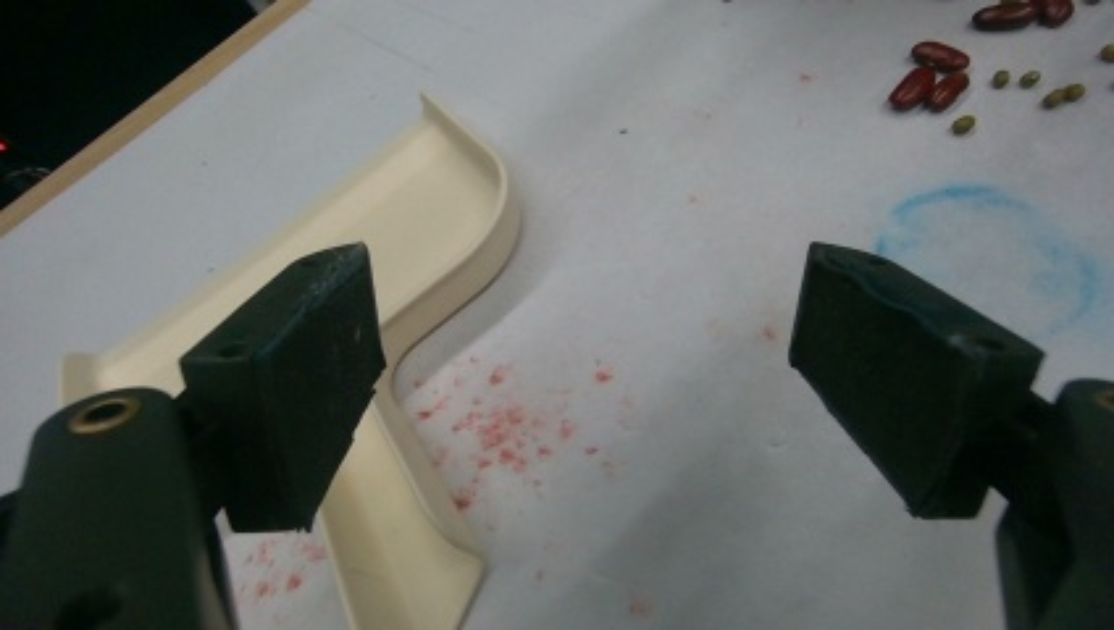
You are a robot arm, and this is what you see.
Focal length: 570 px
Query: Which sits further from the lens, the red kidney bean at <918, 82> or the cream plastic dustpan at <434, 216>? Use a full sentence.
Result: Ranking the cream plastic dustpan at <434, 216> and the red kidney bean at <918, 82> by depth, the farther comes out as the cream plastic dustpan.
